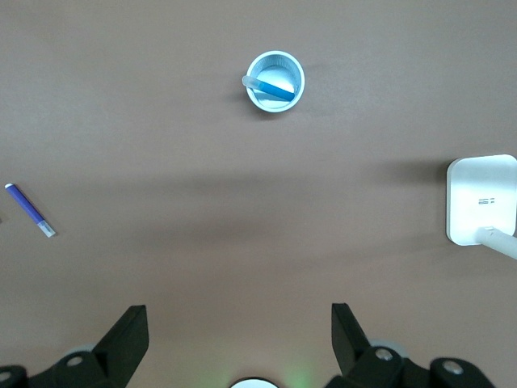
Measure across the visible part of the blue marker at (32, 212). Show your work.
True size ≈ 13.2 cm
Edge pixels: (8, 184), (52, 235)
Size in pixels = sqrt((52 - 8)^2 + (235 - 184)^2) = 67 px
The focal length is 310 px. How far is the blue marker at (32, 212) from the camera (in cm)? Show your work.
Distance from the camera = focal length * true size / size in pixels = 310 * 13.2 / 67 = 61.1 cm
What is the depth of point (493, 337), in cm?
65.0
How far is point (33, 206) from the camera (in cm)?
63.9
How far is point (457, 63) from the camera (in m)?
0.543
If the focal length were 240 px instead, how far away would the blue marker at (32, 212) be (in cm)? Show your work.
Distance from the camera = focal length * true size / size in pixels = 240 * 13.2 / 67 = 47.3 cm
